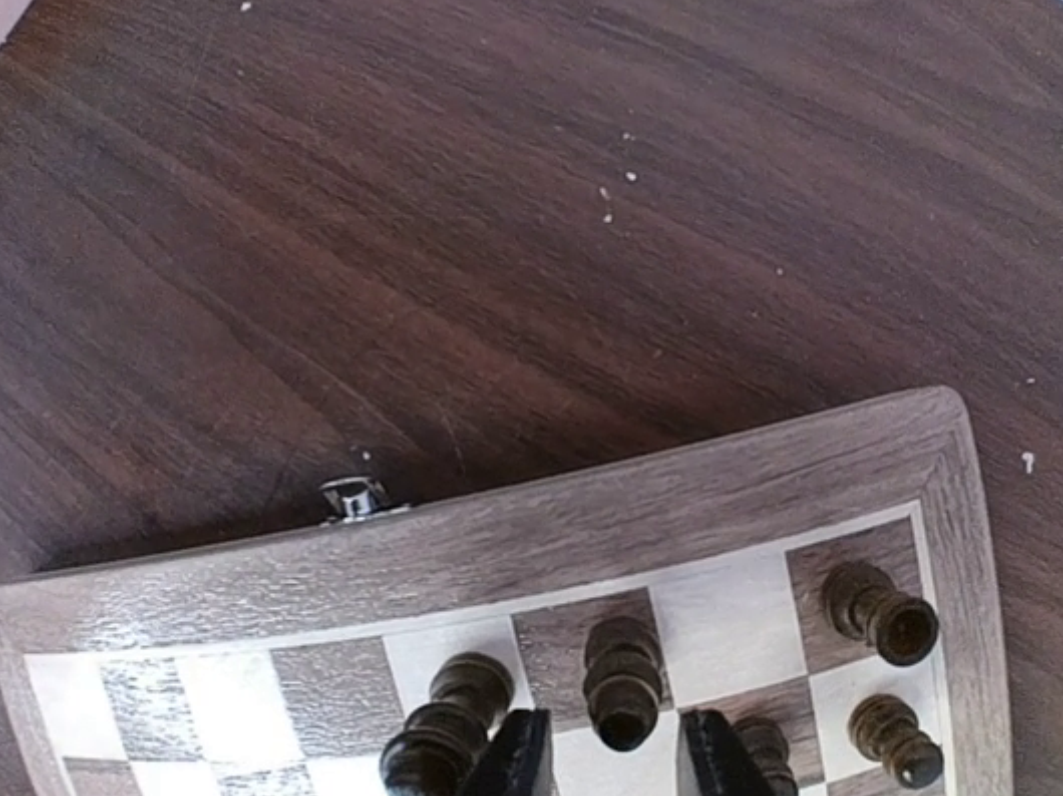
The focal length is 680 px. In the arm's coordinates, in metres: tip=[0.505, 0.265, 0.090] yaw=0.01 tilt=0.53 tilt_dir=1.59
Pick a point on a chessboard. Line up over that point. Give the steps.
Chessboard: pixel (207, 700)
Where the gripper would land: (615, 722)
Gap right in the picture ≈ -0.103 m
Gap up in the picture ≈ -0.020 m (as if seen from straight overhead; perspective puts the point's pixel above the landing spot)
Picture right, in the arm's axes = (cos(yaw), sin(yaw)) = (cos(0.01), sin(0.01)) = (1.000, 0.010)
Picture up, in the arm's axes = (-sin(yaw), cos(yaw)) = (-0.010, 1.000)
Move = gap right × picture right + gap up × picture up = -0.103 × (1.000, 0.010) + (-0.020) × (-0.010, 1.000) = (-0.103, -0.021) m
New position = tip + move = (0.505, 0.265) + (-0.103, -0.021) = (0.402, 0.244) m
Distance to move = √((-0.103)² + (-0.021)²) = 0.105 m
Lined up already (within 0.02 m)? 0.105 ≥ 0.02, so no
